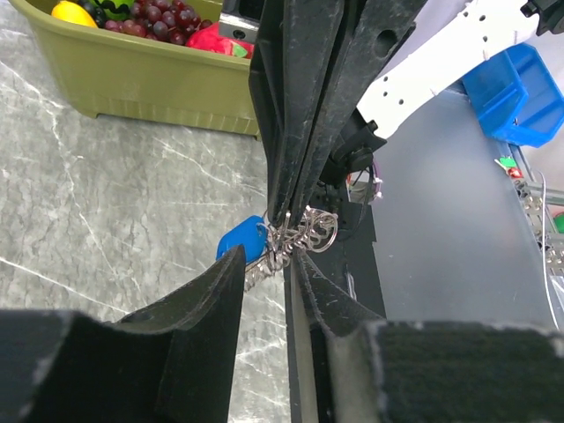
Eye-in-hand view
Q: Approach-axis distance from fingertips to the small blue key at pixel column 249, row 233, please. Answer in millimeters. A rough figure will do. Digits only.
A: 13
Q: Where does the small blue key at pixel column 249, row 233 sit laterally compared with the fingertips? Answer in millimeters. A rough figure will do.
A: left: 9
